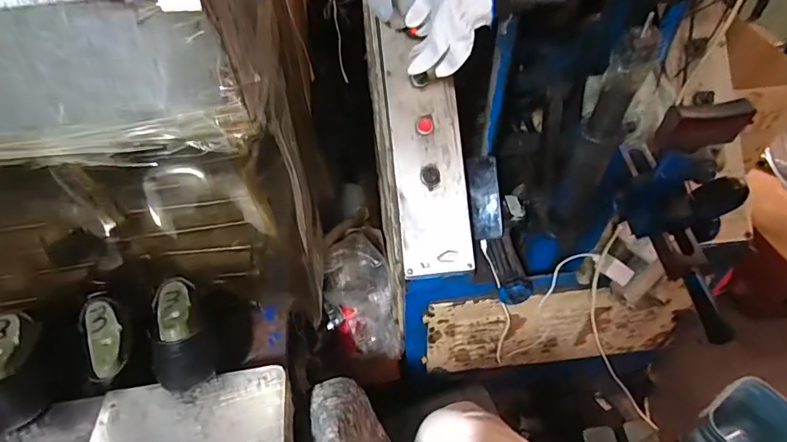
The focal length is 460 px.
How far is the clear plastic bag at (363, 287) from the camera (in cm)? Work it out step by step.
Edges: (348, 234), (372, 356)
Physical size ≈ 28.0 cm
Apparent size = sqrt((372 - 348)^2 + (356 - 234)^2) = 124 px
Depth = focal length * physical size / apparent size = 460 * 28.0 / 124 = 103.9 cm
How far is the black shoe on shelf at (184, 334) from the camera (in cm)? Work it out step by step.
Edges: (183, 277), (183, 391)
Physical size ≈ 14.3 cm
Apparent size = 391 - 277 = 114 px
Depth = focal length * physical size / apparent size = 460 * 14.3 / 114 = 57.7 cm
